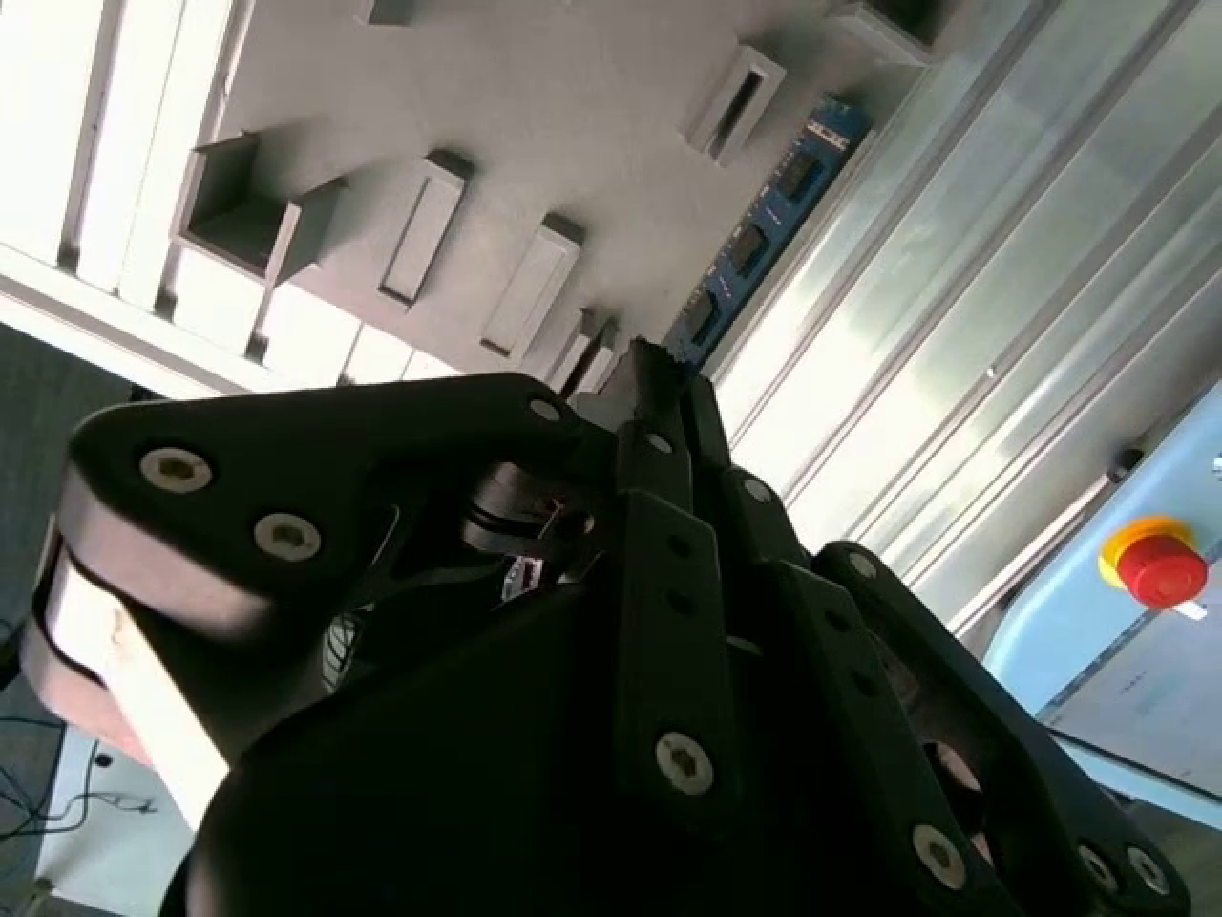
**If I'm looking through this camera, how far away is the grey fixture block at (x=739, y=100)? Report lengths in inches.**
9.6

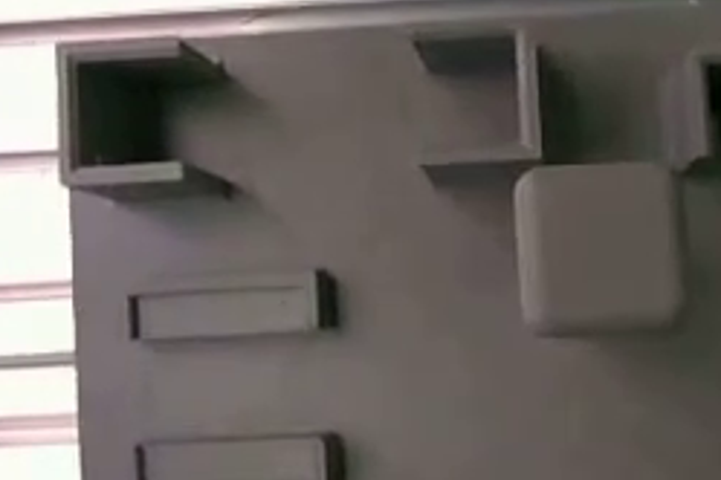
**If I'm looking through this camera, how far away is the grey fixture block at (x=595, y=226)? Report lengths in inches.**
7.7

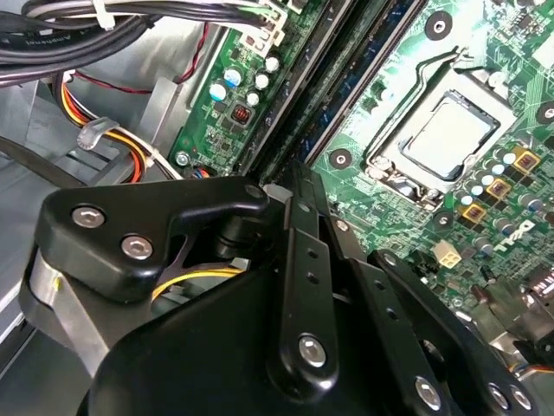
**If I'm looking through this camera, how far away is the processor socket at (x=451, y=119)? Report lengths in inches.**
6.6

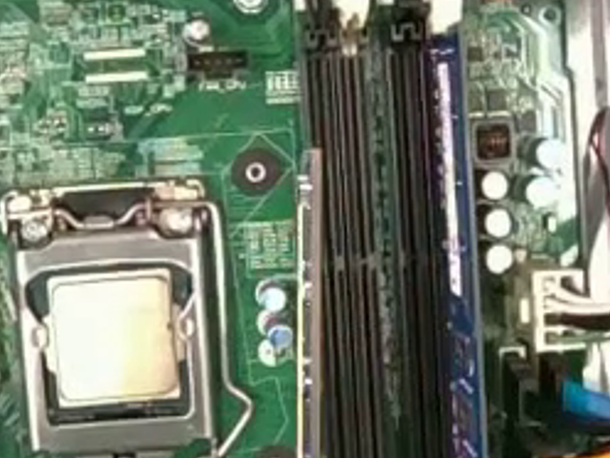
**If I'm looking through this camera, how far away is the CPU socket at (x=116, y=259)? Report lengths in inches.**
9.4

